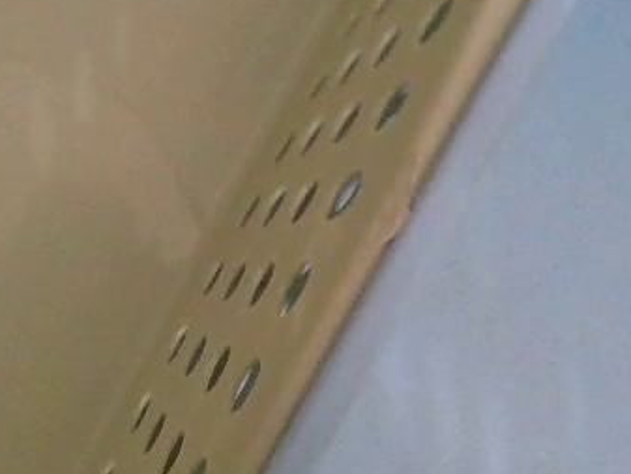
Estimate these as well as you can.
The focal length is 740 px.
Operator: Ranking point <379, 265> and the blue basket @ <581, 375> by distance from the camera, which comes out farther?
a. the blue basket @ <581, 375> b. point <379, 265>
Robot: a
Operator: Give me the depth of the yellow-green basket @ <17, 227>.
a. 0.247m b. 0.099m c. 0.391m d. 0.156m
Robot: d
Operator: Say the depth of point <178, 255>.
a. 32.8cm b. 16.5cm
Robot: b
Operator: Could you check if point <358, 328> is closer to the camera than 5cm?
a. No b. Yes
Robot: a
